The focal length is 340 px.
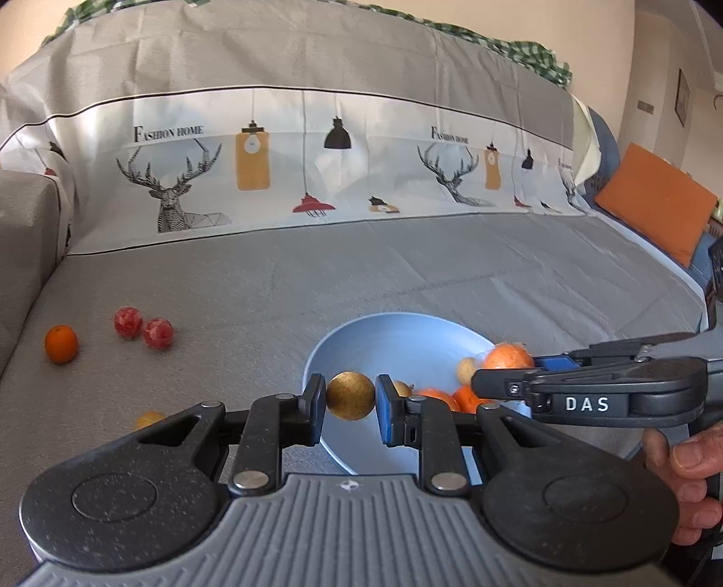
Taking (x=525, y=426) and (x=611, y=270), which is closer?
(x=525, y=426)

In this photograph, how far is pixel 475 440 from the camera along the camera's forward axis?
89mm

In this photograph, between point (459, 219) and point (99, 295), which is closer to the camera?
point (99, 295)

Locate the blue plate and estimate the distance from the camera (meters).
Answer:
(362,343), 0.320 meters

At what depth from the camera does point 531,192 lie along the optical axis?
2.963 ft

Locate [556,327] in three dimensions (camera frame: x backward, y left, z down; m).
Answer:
(-0.401, -0.278, 0.036)

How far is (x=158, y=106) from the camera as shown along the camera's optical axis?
44.1cm

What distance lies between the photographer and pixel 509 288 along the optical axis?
0.469 meters

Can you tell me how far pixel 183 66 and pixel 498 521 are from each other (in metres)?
0.678

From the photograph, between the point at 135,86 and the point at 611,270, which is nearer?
the point at 135,86

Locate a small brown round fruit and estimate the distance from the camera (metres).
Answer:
(351, 395), 0.137 metres

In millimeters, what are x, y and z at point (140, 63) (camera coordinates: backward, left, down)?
(-388, 372, -415)

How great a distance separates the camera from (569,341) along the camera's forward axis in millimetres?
380

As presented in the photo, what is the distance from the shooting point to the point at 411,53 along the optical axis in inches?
23.86

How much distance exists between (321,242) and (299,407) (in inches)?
16.52

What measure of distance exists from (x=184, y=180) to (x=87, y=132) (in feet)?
0.710

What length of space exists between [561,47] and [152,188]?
1.490 meters

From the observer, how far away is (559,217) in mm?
836

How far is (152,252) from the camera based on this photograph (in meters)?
0.424
